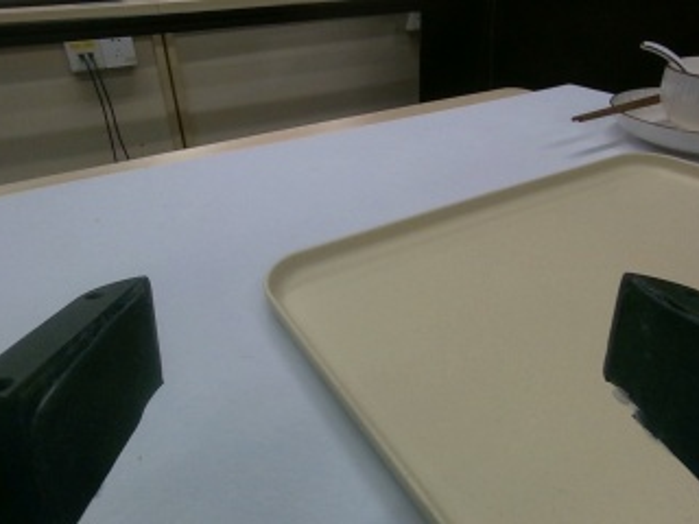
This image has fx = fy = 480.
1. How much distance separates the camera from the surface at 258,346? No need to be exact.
24 cm
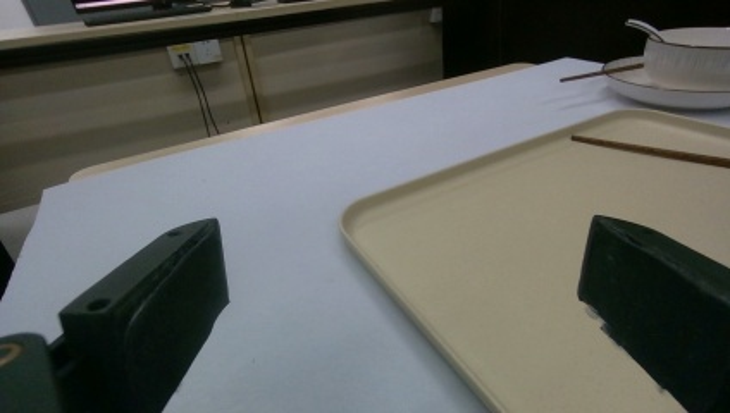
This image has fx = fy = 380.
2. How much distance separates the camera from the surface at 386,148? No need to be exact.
40 cm
